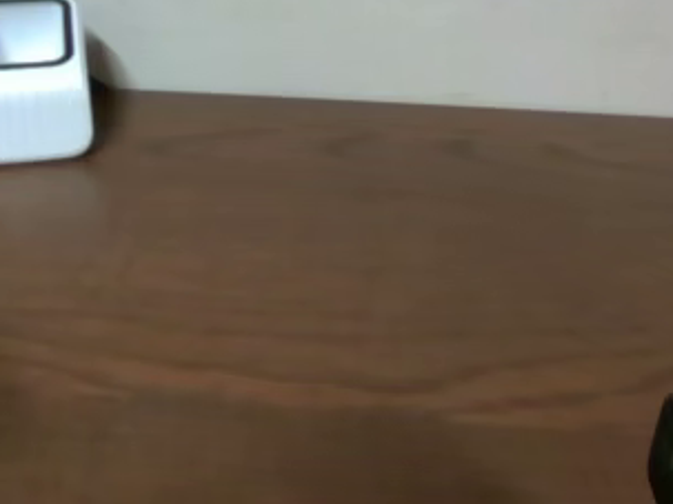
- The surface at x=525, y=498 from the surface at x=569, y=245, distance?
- 7.5 in
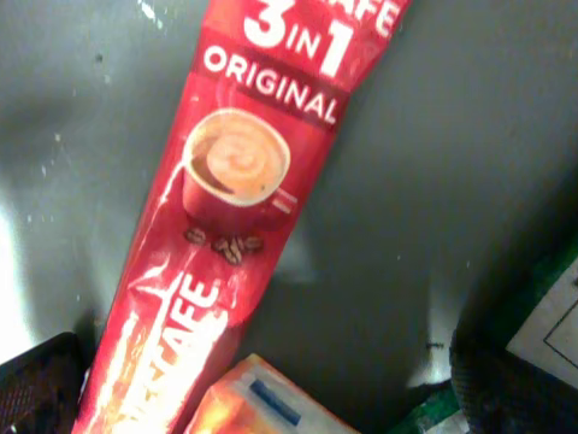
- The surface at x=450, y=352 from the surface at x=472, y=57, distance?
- 2.6 in
